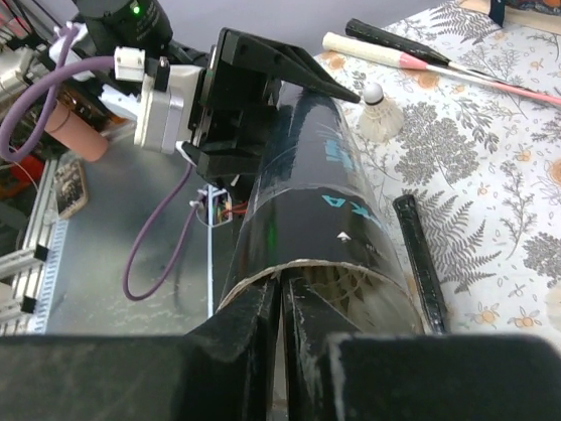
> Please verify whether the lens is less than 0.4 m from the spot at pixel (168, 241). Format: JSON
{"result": false}
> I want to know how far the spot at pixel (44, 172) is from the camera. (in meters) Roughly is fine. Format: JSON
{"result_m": 0.93}
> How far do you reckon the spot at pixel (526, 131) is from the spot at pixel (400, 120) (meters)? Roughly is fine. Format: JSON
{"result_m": 0.16}
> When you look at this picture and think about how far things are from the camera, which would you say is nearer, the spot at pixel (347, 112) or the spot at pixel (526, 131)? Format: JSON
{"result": "spot at pixel (526, 131)"}
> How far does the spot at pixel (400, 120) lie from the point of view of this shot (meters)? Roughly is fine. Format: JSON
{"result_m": 0.58}
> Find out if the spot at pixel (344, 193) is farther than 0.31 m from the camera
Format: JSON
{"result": false}
